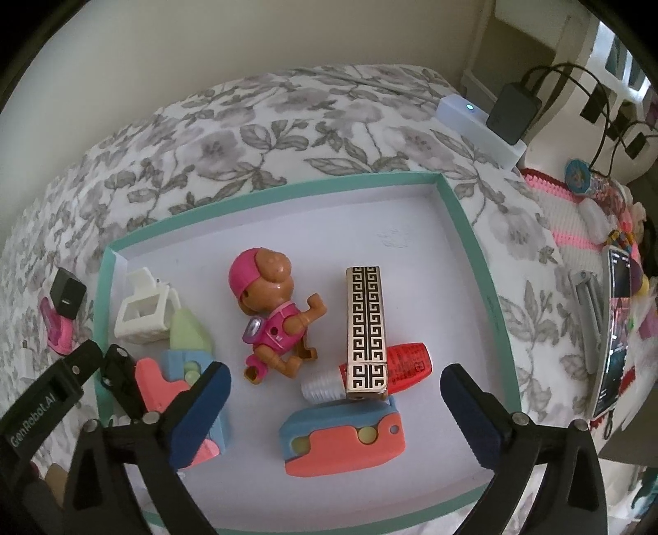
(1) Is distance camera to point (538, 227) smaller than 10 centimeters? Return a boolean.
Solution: false
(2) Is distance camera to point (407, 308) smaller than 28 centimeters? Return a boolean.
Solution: true
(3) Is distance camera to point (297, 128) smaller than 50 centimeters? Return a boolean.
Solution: true
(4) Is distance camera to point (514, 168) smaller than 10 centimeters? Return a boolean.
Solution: false
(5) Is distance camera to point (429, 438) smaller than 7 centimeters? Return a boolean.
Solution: false
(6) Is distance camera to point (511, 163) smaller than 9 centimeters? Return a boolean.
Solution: false
